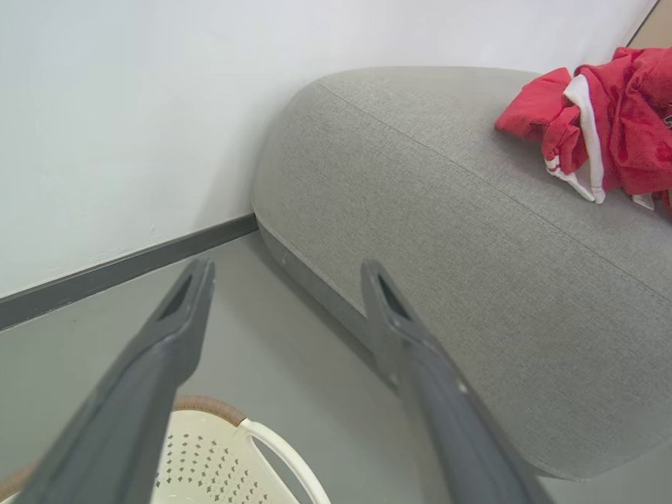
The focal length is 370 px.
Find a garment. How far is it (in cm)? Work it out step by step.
Pixel: (630, 122)
Edge pixels: (595, 201), (650, 48)
Apparent span = √((650 - 595)² + (201 - 48)²) = 163 px
Physical span ≈ 13.4 cm
Distance from the camera = focal length · physical span / apparent span = 370 · 13.4 / 163 = 30.4 cm
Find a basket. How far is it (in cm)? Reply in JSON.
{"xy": [216, 478], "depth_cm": 34.3}
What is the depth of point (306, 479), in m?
0.27
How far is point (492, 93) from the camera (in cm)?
48.3
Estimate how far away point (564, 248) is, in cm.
32.2
